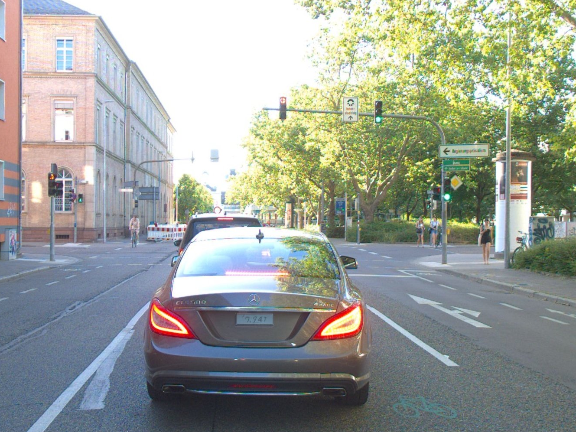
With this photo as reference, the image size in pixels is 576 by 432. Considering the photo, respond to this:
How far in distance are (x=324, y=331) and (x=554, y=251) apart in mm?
17151

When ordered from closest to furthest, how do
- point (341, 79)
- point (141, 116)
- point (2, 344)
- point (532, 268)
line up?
point (2, 344)
point (532, 268)
point (341, 79)
point (141, 116)

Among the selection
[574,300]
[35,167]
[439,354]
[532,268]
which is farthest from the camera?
[35,167]

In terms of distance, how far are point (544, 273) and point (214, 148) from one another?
3062 centimetres

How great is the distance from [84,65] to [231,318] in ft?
137

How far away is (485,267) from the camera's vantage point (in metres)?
22.9

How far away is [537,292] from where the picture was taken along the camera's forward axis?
16433 mm

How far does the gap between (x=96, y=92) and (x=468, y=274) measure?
1188 inches

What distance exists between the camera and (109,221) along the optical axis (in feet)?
160

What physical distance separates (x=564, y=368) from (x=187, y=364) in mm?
4764

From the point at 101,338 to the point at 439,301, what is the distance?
7428 mm

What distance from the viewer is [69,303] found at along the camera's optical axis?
13018 millimetres

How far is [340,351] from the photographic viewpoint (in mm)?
4972

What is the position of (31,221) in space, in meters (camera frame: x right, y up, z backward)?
(-16.10, -0.33, -43.24)

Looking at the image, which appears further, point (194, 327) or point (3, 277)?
point (3, 277)

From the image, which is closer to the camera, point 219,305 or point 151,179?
point 219,305

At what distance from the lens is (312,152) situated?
216ft

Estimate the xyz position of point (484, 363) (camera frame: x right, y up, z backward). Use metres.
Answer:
(2.16, -1.55, -7.85)

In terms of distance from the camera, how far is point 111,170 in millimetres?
49373

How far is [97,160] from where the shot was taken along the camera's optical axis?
146 ft

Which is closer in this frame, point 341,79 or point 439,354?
point 439,354

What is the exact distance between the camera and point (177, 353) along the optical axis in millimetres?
5010

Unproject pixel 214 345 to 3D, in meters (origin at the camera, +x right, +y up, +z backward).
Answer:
(-0.53, -0.89, -5.00)
